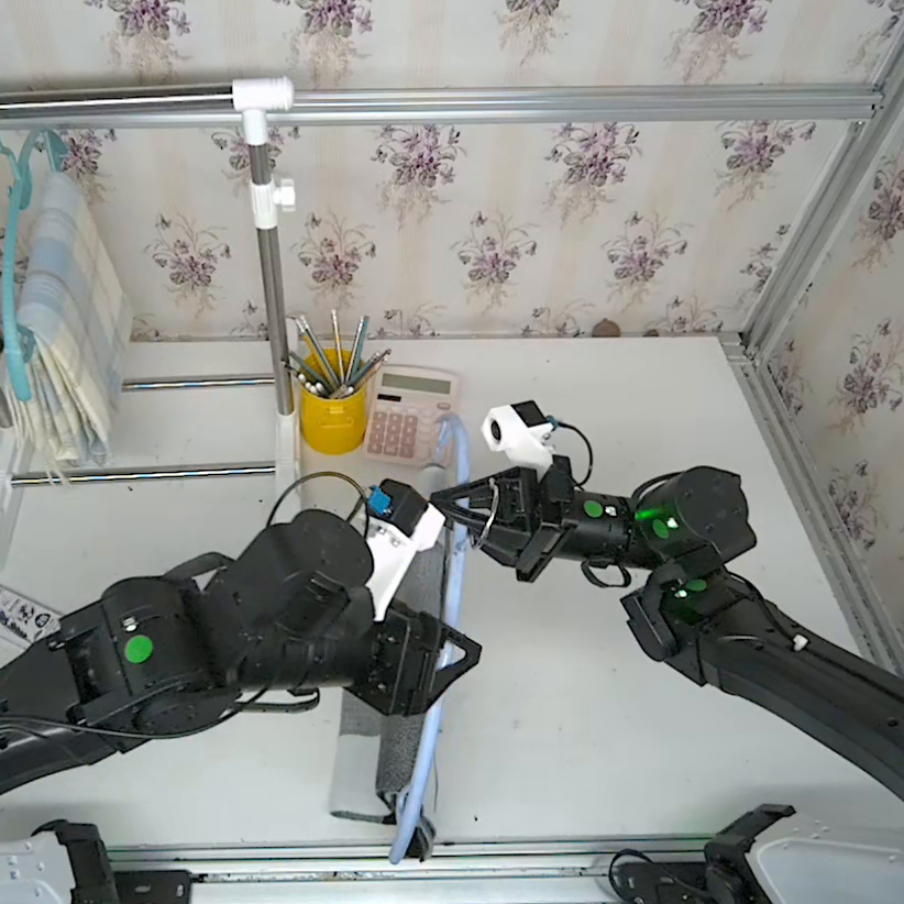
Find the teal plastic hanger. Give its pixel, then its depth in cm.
(23, 341), 77.5 cm
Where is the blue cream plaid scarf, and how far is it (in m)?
(75, 330), 0.849 m
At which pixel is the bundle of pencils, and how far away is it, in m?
(334, 367), 1.070 m
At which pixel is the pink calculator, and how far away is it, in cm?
(405, 404), 112.5 cm
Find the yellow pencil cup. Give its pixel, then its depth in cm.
(328, 426), 103.5 cm
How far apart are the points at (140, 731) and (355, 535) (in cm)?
16.0
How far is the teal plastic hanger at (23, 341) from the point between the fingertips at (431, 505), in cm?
42.8
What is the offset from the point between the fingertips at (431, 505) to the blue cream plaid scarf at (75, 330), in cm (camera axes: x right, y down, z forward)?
-35.5, -16.1, 21.0
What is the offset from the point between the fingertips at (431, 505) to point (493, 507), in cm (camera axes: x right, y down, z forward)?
5.4, 0.5, 3.1
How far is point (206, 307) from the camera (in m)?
1.231
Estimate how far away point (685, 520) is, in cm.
56.3
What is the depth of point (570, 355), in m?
1.245
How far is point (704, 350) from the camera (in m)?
1.242
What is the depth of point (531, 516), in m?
0.618
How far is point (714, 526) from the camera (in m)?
0.565
